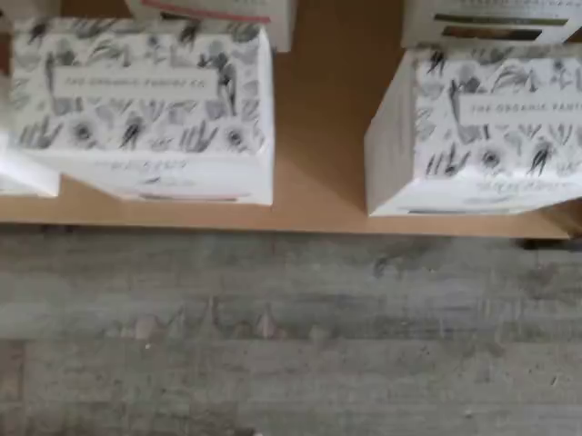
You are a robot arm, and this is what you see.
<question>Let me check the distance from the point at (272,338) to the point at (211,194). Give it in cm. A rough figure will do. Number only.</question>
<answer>18</answer>
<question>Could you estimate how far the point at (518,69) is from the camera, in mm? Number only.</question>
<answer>258</answer>
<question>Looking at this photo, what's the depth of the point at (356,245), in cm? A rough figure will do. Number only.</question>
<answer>51</answer>
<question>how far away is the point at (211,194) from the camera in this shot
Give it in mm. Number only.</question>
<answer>375</answer>
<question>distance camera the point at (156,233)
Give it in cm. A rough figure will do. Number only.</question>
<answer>51</answer>
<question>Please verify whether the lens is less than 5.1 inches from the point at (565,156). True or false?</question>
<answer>false</answer>
